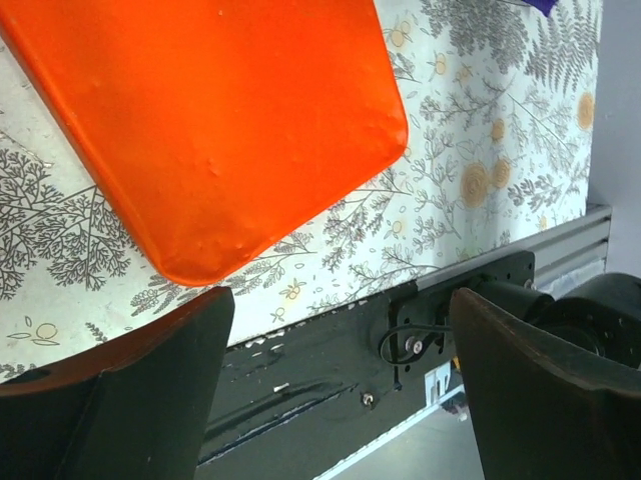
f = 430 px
How far away from the viewer does the point at (367, 98) sit? No need to be exact. roughly 27 centimeters
Need the closer of the point at (450, 241) and the point at (325, 274) to the camera. the point at (325, 274)
how much deeper in the frame is the point at (328, 358) than the point at (66, 20)
No need to be exact. roughly 12 centimeters
Which is closer to where the photo was taken from, the point at (204, 456) or the point at (509, 111)? the point at (204, 456)
Next, the distance between the point at (328, 358) and the point at (509, 111). No need to be exact. roughly 27 centimeters
